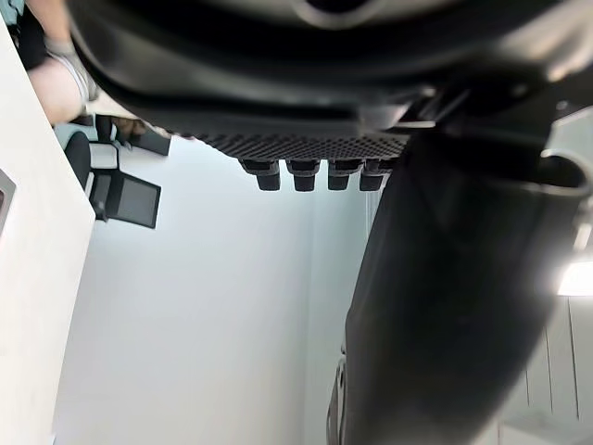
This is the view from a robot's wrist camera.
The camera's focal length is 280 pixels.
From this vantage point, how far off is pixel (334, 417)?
Approximately 0.093 m.
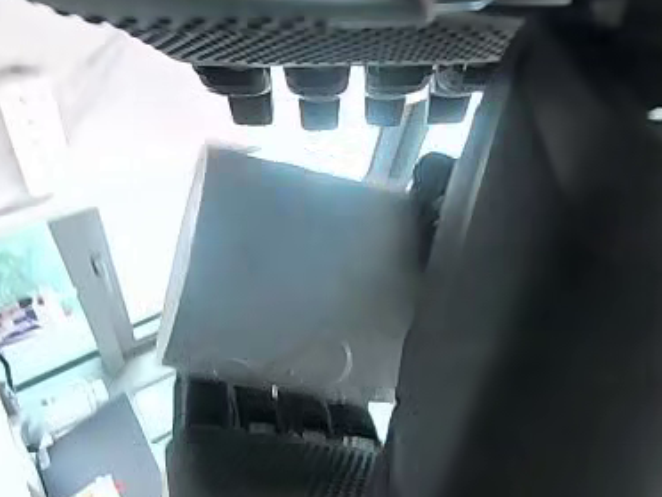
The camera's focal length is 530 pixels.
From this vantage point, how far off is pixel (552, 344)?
Approximately 0.053 m.
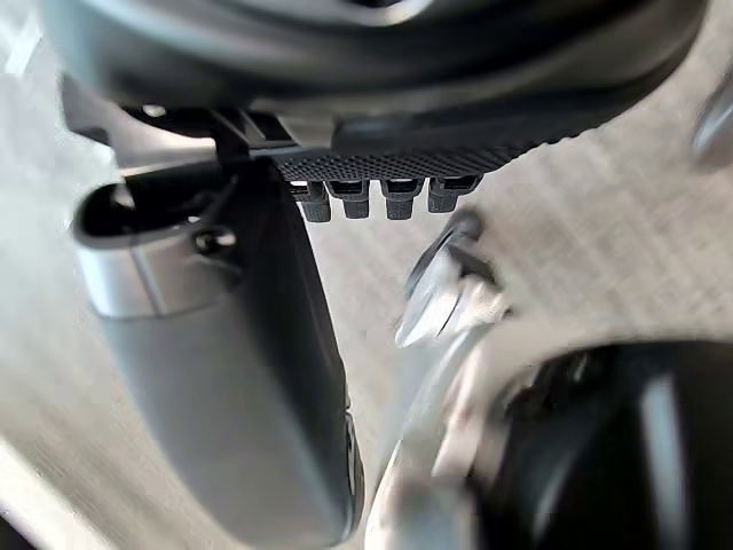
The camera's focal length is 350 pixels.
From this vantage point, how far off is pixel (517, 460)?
Approximately 0.114 m.
